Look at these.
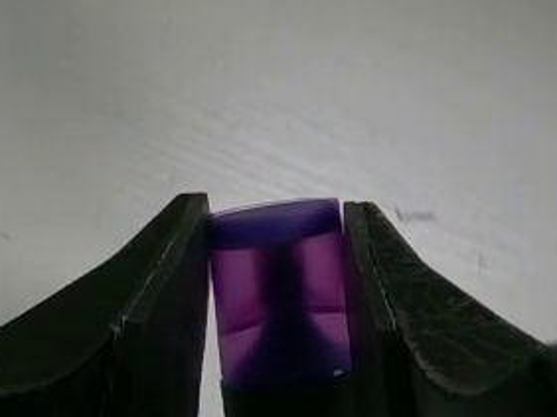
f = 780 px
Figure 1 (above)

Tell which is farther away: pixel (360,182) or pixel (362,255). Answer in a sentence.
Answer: My answer is pixel (360,182).
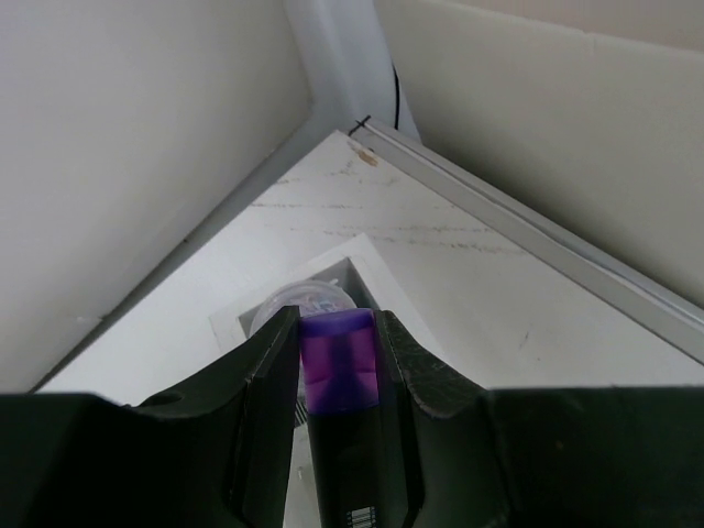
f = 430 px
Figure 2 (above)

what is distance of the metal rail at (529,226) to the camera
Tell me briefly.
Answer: 40.1cm from the camera.
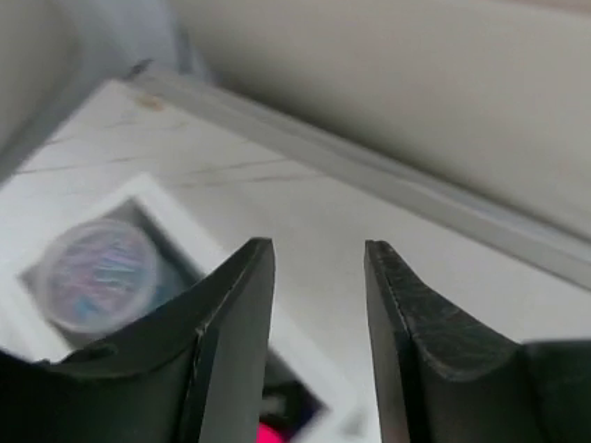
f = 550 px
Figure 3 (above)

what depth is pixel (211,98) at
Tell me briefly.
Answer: Somewhere near 55.3cm.
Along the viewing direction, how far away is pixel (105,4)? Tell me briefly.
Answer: Looks like 61.0cm.
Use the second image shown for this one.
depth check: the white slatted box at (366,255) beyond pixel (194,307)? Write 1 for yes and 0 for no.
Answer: 0
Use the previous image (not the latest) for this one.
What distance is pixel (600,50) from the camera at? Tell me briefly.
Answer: 26.3cm from the camera.
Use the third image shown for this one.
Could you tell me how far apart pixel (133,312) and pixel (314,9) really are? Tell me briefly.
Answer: 26.5cm
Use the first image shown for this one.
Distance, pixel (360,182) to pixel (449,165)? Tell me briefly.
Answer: Straight line: 4.5cm.
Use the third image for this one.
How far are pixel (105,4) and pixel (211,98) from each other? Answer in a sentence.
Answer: That's roughly 18.2cm.
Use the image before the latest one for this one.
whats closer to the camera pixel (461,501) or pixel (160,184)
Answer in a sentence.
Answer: The nearer one is pixel (461,501).
